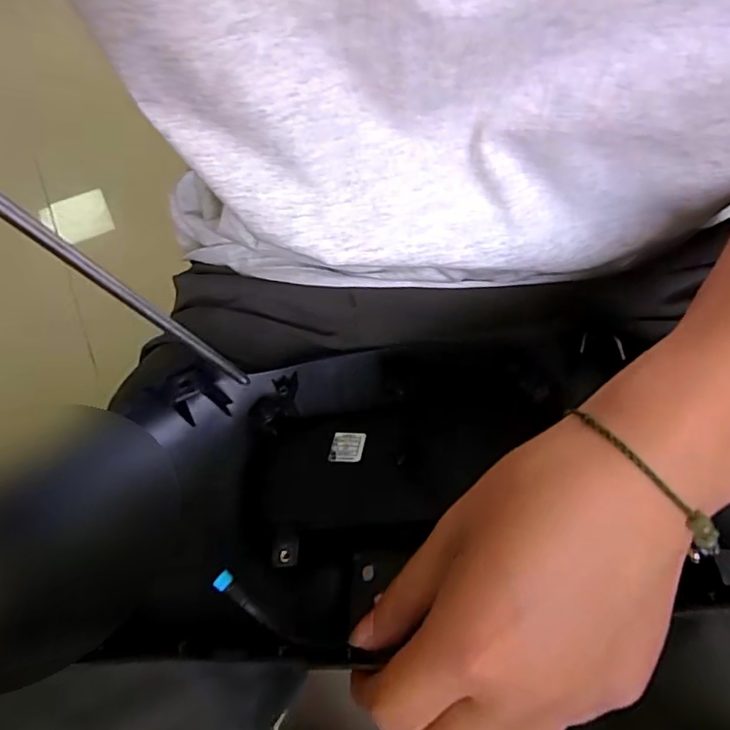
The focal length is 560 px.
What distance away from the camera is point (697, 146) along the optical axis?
198mm

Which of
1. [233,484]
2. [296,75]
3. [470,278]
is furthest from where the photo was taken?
[233,484]

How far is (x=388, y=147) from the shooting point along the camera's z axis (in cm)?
23.3

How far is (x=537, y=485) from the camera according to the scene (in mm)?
182

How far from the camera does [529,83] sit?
0.656 ft

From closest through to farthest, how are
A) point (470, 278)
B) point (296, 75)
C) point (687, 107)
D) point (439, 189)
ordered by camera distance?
1. point (687, 107)
2. point (296, 75)
3. point (439, 189)
4. point (470, 278)

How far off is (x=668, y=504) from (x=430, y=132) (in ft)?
0.550

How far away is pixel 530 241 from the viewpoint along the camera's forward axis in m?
0.246

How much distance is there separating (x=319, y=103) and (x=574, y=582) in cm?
19.5

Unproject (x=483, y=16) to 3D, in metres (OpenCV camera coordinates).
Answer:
(0.039, -0.116, 0.170)

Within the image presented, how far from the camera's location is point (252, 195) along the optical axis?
9.48 inches

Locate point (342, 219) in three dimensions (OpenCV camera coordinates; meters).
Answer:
(-0.009, -0.066, 0.244)

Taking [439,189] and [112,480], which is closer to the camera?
[439,189]

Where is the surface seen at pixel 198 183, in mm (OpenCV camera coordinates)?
(-109, -124, 378)

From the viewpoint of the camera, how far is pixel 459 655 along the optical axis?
177 millimetres

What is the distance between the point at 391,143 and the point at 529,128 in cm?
5.9

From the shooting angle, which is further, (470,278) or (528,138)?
(470,278)

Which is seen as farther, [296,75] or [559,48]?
[296,75]

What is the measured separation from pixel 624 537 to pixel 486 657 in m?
0.055

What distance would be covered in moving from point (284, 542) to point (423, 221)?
0.159 meters

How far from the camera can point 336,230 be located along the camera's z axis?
0.802ft

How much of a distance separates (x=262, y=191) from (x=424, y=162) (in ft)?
0.232

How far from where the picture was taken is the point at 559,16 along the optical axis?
16.6cm
